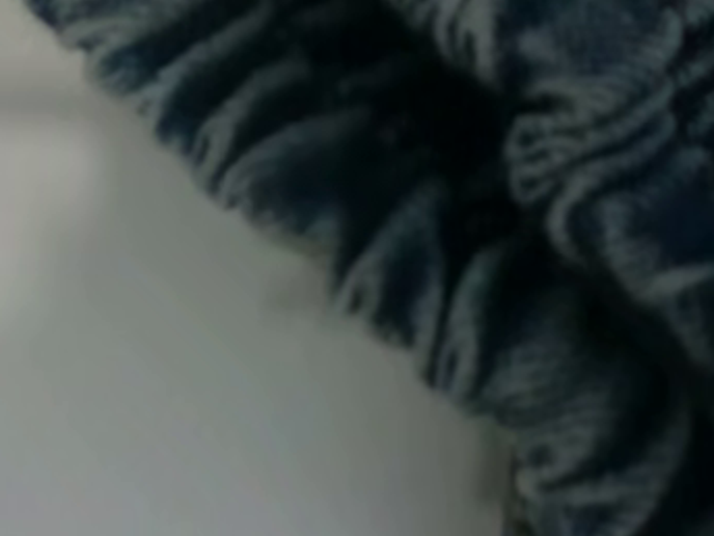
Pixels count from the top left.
### If I'm looking through this camera, how far away is the point at (42, 55) in centimetres? No need to be exact. Just the number.
14

### Please report the distance between the lens and the point at (206, 429). Measure in centimetres. No need to be exact. Just the number.
15

### Tell me the distance between the point at (30, 254) and the point at (90, 478). Measure in centimetres. No need to be exact. Just the number.
3

